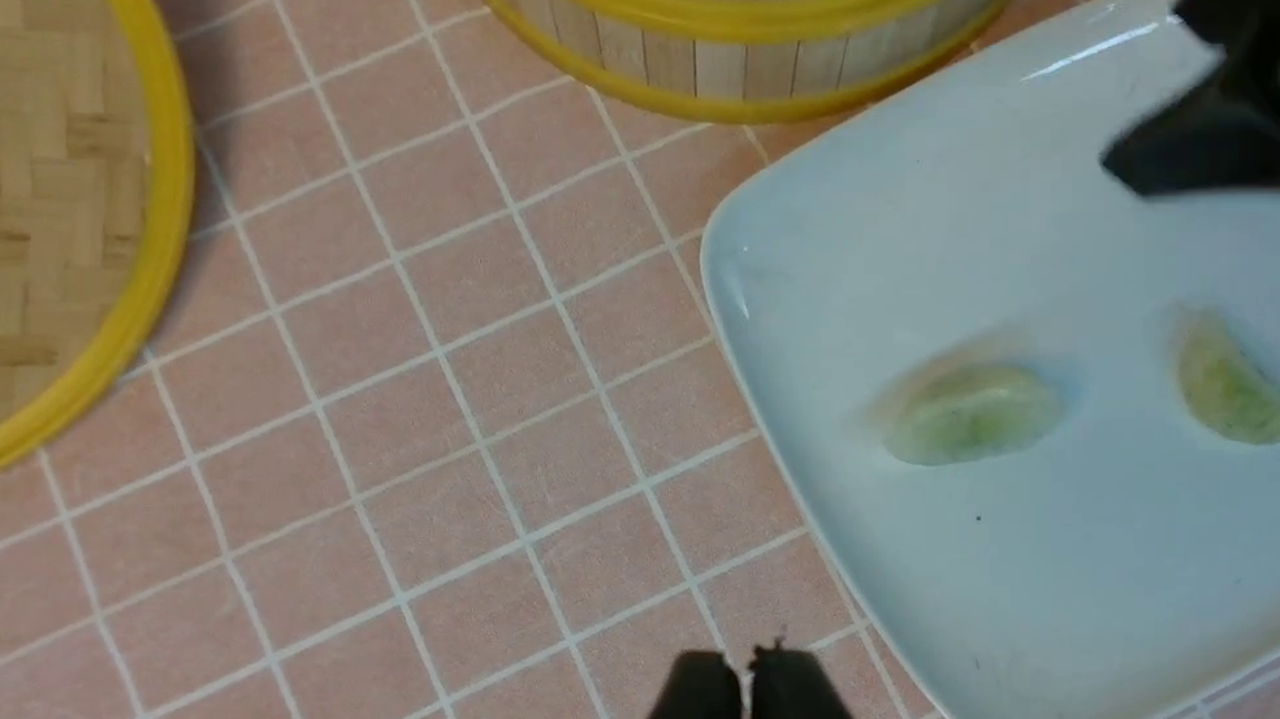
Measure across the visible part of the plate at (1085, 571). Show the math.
Actual size ≈ 24.0 cm
Edge pixels: (921, 85), (1276, 654)
Size in the image = sqrt((1276 - 921)^2 + (654 - 85)^2) = 671 px
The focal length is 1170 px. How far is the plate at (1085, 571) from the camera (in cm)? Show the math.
Distance from the camera = focal length * actual size / size in the image = 1170 * 24.0 / 671 = 41.8 cm
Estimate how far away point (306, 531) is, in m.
0.419
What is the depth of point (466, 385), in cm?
43.0
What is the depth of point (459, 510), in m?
0.421
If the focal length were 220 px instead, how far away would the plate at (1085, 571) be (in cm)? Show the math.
Distance from the camera = focal length * actual size / size in the image = 220 * 24.0 / 671 = 7.9 cm
